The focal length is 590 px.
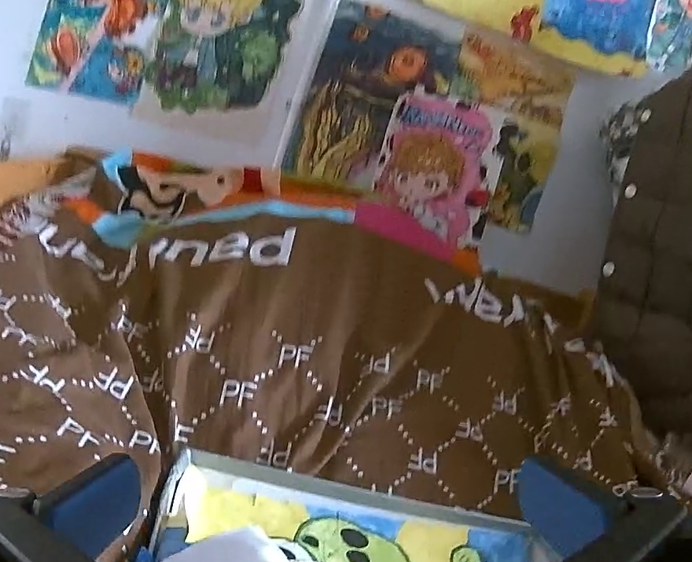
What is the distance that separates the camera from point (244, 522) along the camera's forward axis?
449 millimetres

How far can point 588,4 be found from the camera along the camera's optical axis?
112.0cm

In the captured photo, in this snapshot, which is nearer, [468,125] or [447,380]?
[447,380]

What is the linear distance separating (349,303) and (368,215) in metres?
0.194

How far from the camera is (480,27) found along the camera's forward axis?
1116 mm

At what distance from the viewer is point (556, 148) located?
1.185m

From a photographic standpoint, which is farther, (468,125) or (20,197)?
(468,125)

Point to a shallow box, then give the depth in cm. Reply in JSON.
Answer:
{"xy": [197, 467], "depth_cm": 46.5}

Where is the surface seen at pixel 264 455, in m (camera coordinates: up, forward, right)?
(-0.162, 0.528, -0.076)

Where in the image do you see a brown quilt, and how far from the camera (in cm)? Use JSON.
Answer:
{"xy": [291, 357], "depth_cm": 60.5}

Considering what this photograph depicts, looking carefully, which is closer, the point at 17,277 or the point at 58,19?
the point at 17,277

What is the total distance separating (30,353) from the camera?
1.470ft

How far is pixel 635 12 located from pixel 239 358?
1.180m

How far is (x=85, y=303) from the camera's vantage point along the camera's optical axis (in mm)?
600

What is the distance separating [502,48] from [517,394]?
2.532ft

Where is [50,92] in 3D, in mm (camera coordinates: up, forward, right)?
(393, 1047, -595)

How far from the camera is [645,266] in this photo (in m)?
0.895

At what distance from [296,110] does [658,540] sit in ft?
3.651

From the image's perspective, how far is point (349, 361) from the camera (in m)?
0.626
